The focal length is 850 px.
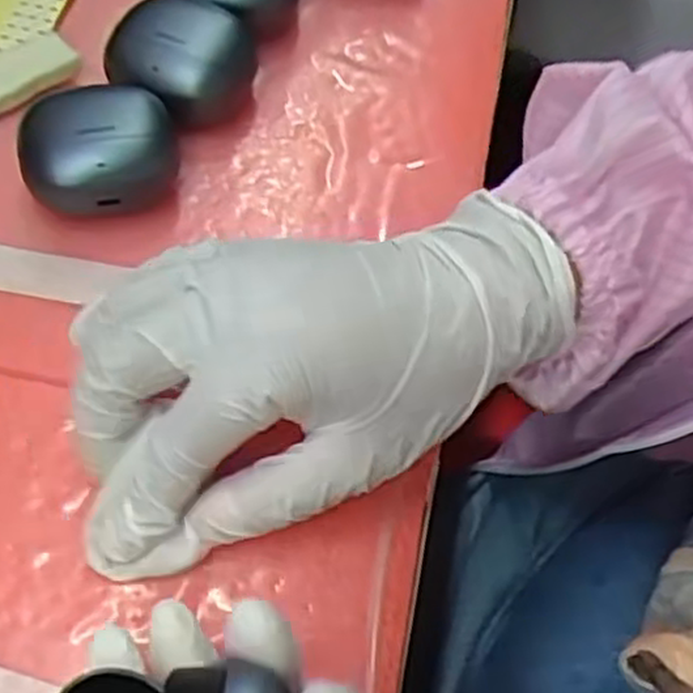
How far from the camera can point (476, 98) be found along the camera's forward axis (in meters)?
0.38

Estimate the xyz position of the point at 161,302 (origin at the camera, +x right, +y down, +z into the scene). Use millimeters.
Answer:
(-52, -12, 241)

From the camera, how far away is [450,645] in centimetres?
38.1

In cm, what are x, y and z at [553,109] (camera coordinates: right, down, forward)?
(7.5, -8.5, 32.8)

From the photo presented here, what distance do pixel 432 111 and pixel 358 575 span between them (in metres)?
0.21

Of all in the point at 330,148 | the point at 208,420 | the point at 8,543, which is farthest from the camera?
the point at 330,148

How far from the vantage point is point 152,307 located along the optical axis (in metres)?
0.24

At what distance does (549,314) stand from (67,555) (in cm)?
16.3

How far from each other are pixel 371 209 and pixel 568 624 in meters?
0.18

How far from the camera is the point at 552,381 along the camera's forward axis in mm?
294

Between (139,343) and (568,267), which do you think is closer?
(139,343)

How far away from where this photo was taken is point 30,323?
0.973ft

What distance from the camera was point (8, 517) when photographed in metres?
0.26

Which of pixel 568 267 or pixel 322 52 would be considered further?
pixel 322 52

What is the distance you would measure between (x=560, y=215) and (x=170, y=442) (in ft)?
0.44

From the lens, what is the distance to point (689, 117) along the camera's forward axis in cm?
28.1

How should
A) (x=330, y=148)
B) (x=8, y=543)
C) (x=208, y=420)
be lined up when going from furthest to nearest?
1. (x=330, y=148)
2. (x=8, y=543)
3. (x=208, y=420)

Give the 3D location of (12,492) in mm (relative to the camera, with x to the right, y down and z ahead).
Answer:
(-105, 46, 260)

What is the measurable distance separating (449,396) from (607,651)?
0.13 meters

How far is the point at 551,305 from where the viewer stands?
259mm

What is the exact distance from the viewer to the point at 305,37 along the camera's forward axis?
0.39 meters

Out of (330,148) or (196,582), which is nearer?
(196,582)

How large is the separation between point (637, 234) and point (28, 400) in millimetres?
200
